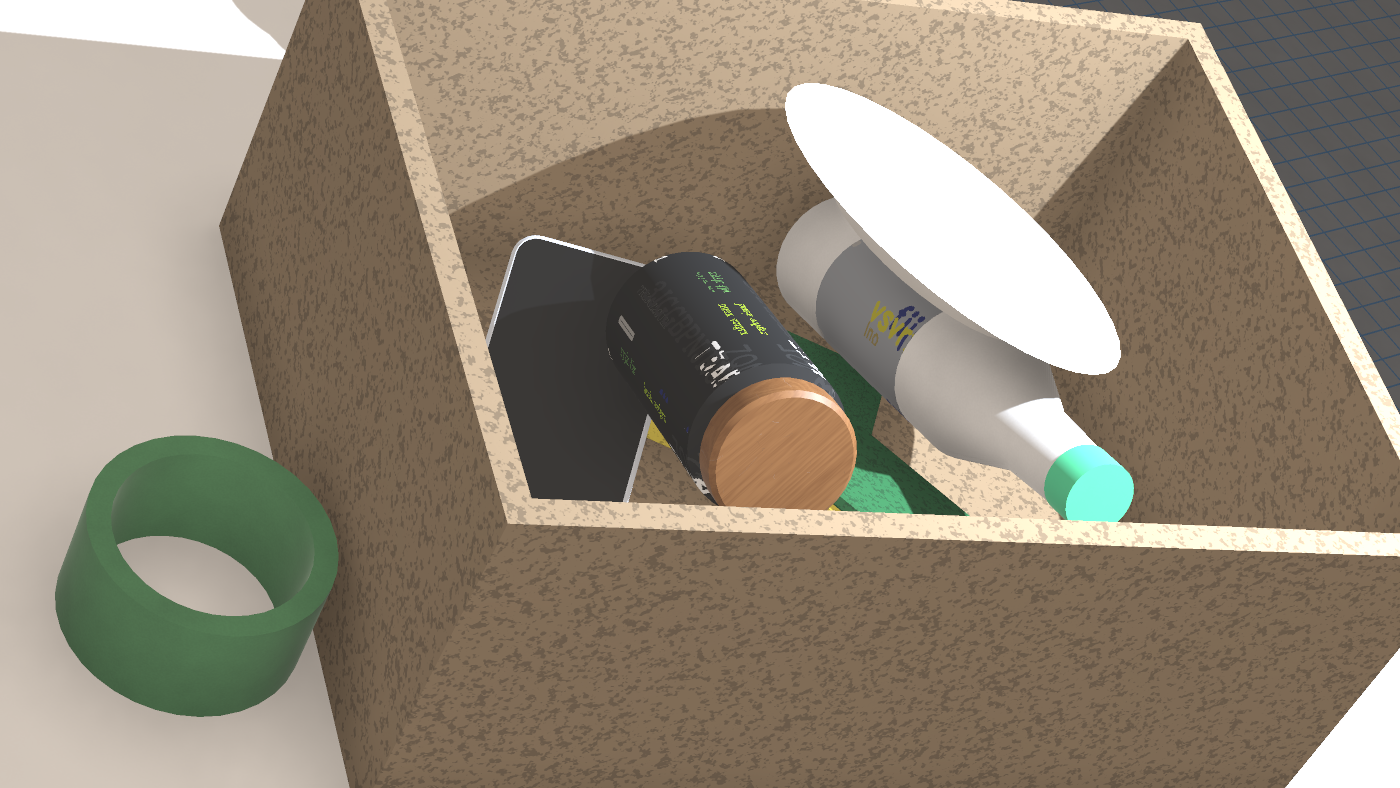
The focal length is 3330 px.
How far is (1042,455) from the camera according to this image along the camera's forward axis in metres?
1.292

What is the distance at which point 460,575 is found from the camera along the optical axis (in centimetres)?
113.1

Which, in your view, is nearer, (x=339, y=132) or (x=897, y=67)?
(x=339, y=132)

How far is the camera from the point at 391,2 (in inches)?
51.36

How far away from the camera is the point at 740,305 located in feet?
4.101

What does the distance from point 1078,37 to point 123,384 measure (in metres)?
0.432

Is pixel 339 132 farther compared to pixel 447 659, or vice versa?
pixel 339 132

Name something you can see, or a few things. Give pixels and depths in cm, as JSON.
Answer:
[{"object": "plate", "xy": [951, 230], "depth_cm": 137.6}]

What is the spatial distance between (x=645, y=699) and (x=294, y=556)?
0.148m

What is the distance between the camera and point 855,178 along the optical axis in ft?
4.422

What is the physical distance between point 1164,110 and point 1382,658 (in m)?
0.278

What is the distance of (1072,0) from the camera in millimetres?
3318

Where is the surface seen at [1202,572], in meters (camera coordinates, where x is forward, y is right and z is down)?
(1.230, 0.186, 0.066)

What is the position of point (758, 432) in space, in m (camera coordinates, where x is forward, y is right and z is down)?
(1.188, 0.021, 0.014)

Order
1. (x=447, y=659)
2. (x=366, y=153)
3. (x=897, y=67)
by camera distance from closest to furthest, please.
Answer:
1. (x=447, y=659)
2. (x=366, y=153)
3. (x=897, y=67)

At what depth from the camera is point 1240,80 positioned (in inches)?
131.21

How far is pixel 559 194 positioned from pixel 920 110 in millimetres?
160

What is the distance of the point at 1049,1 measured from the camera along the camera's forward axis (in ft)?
10.833
